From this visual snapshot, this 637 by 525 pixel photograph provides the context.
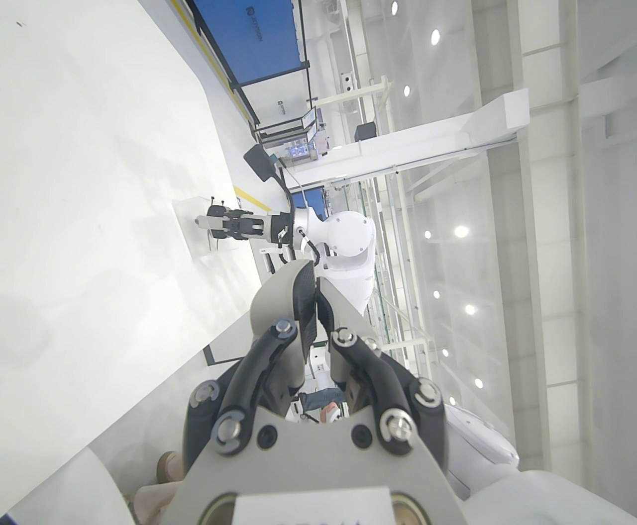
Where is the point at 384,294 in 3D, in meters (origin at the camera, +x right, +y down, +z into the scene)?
(1.492, 0.588, 4.496)

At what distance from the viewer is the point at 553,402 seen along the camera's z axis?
278.9cm

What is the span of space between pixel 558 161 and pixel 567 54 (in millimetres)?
1055

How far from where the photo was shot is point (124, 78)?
11.81 inches

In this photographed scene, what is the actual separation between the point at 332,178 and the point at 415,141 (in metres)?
1.150

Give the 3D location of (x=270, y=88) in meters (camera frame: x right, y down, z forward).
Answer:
(-0.427, -1.874, 2.349)

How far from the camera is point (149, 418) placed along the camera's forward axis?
0.803 meters

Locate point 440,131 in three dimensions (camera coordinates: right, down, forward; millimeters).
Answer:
(1640, -1709, 2819)

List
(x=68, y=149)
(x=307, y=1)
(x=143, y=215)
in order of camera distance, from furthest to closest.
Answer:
(x=307, y=1) > (x=143, y=215) > (x=68, y=149)

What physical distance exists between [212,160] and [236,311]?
353mm

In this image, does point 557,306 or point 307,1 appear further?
point 307,1

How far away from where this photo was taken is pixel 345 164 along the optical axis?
3085mm

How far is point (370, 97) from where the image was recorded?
12.371 ft

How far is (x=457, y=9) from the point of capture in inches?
107.94

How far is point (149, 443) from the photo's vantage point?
78.7 centimetres

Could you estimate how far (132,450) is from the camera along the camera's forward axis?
0.724 m

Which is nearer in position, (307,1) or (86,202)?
(86,202)

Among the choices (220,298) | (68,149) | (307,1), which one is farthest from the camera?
(307,1)

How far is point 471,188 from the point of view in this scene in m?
3.116

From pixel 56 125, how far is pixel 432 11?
186.32 inches

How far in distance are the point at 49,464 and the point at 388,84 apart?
4.428 meters

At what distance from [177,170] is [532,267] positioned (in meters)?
3.660

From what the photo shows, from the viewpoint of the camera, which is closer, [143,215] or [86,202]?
[86,202]
